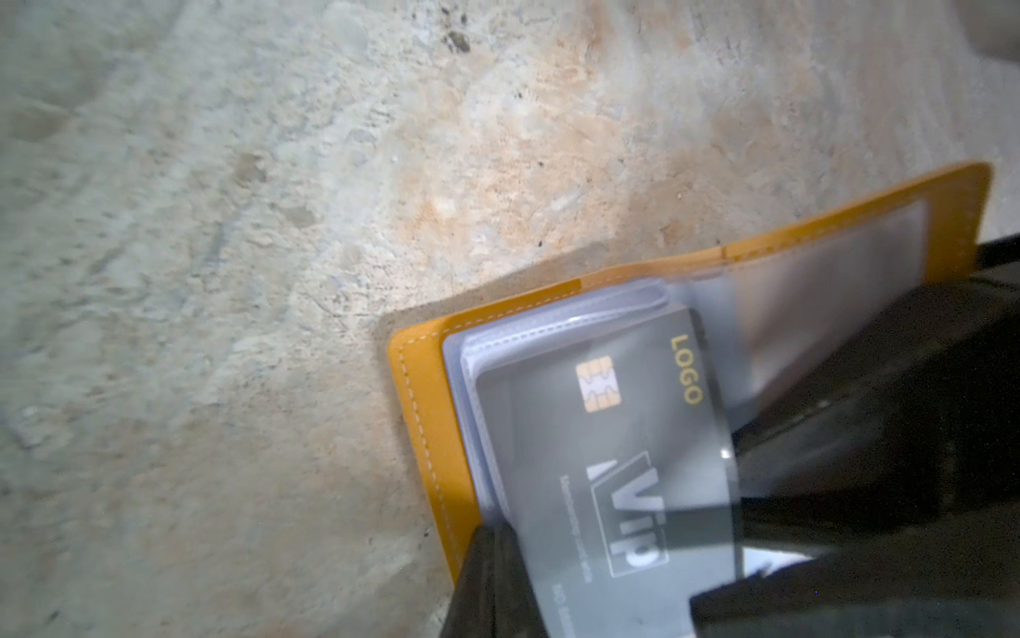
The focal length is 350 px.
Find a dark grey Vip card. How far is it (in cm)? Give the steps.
Position in the image: (607, 430)
Opposite edges: (510, 522), (731, 458)
Size in the image = √((731 - 510)² + (522 - 458)²) = 230 px
Actual size ≈ 5.4 cm
Depth = focal length · actual size / size in the image = 350 · 5.4 / 230 = 8.2 cm
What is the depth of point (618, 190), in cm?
11.2
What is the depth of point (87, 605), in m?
0.072
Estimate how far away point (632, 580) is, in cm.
8.6
